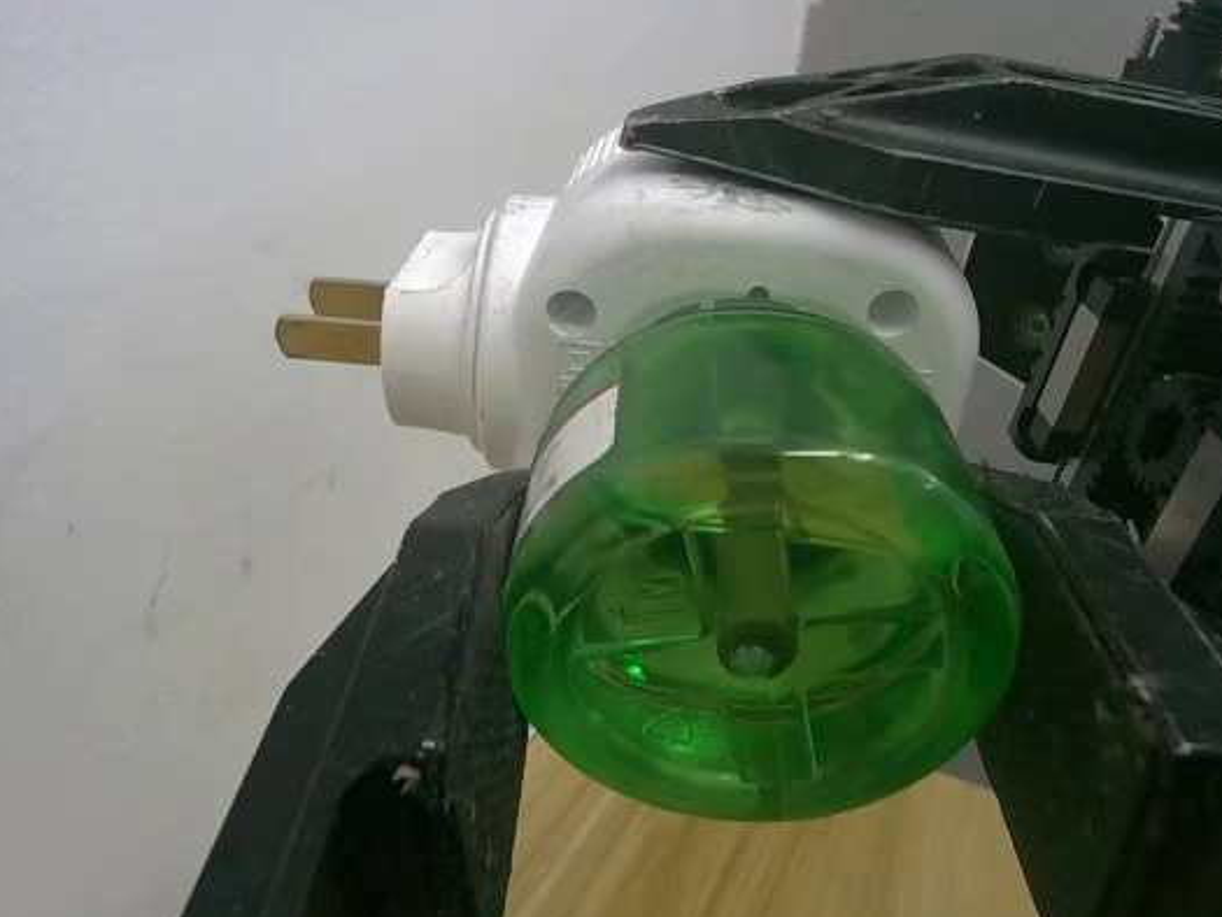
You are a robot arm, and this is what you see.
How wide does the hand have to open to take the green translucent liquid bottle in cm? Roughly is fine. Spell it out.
Four centimetres.
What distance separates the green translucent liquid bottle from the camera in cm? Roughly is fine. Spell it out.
Seven centimetres.
